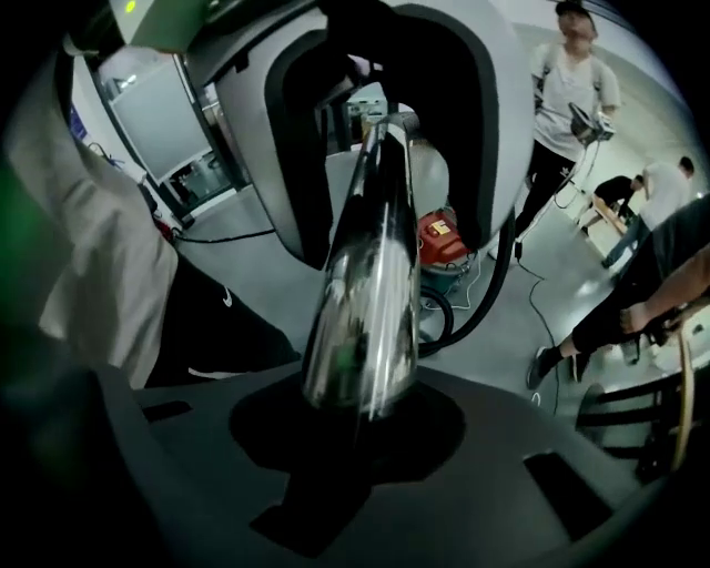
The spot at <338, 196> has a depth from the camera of 1.6 m.
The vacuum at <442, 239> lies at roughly 0.6 m from the camera.
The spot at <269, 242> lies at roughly 1.3 m from the camera.
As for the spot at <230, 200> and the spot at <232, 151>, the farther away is the spot at <230, 200>.
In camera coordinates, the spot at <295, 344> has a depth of 0.9 m.
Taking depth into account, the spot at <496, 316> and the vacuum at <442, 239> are 0.7 m apart.
